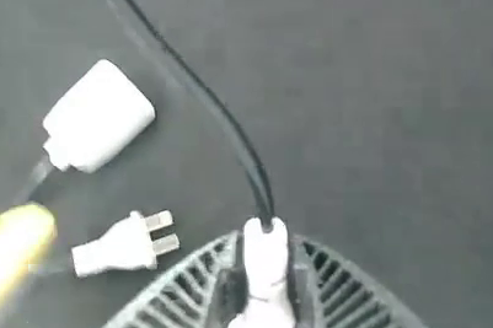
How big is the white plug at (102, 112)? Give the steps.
Actual size ≈ 6.0 cm
Edge pixels: (52, 163), (131, 84)
Apparent size = sqrt((131 - 52)^2 + (163 - 84)^2) = 112 px
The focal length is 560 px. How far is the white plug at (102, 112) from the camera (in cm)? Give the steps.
Distance = focal length * actual size / apparent size = 560 * 6.0 / 112 = 30.0 cm
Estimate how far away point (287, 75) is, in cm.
30.2
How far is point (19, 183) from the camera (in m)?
0.31
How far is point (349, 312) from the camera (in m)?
0.11
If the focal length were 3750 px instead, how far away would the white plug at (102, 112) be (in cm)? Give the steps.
Distance = focal length * actual size / apparent size = 3750 * 6.0 / 112 = 200.9 cm
